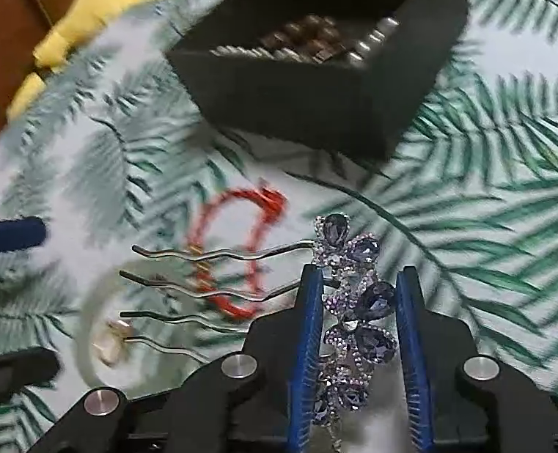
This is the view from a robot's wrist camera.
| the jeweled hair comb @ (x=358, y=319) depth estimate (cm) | 12.6 |
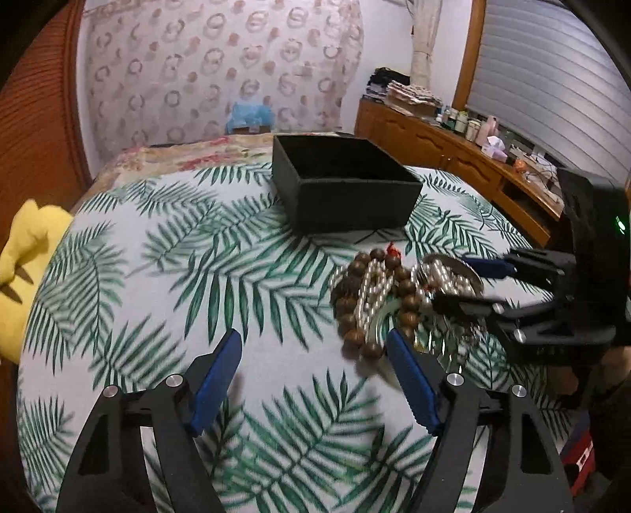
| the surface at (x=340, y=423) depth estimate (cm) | 11.8 |
